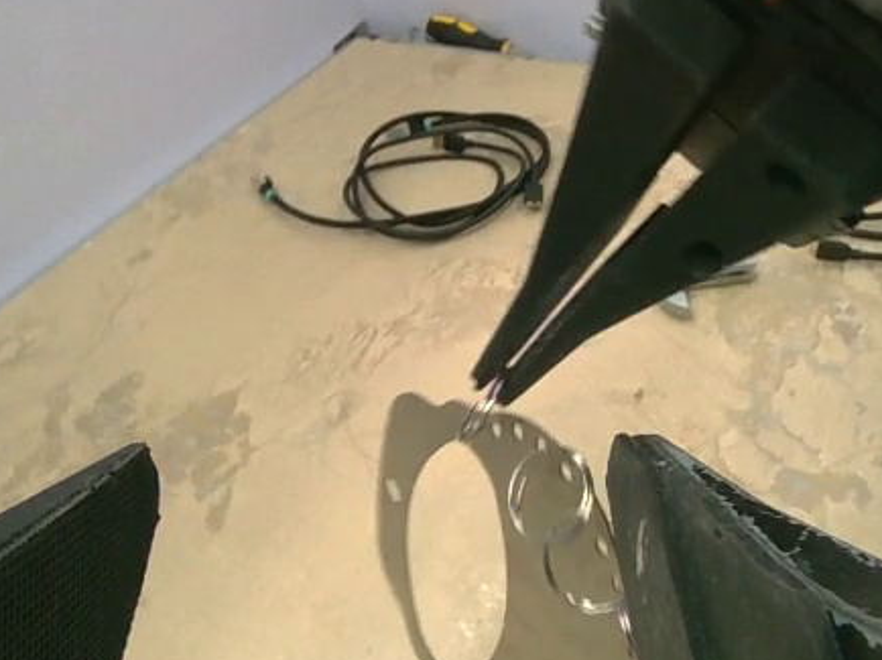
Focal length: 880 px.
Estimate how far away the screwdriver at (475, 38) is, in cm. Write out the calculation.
True size ≈ 10.0 cm
Opposite edges: (428, 23), (509, 50)
Size in the image = sqrt((509 - 428)^2 + (50 - 23)^2) = 85 px
Depth = focal length * true size / size in the image = 880 * 10.0 / 85 = 103.5 cm
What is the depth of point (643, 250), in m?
0.172
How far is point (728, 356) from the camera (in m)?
0.540
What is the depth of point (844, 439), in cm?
47.8
